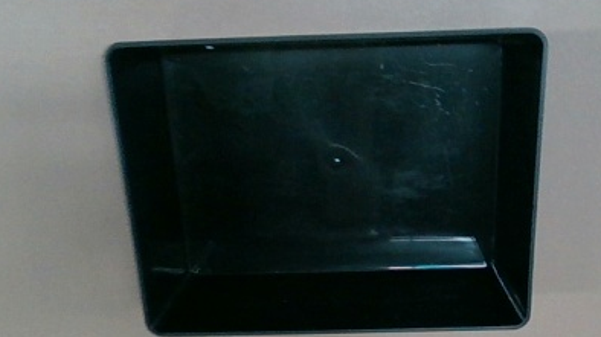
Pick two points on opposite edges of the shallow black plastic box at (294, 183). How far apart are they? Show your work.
True size ≈ 32.4 cm
Opposite edges: (127, 187), (535, 178)
Size in pixels = √((535 - 127)² + (187 - 178)²) = 408 px
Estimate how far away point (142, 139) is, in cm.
48.8
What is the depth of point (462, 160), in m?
0.553
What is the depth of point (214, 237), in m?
0.584
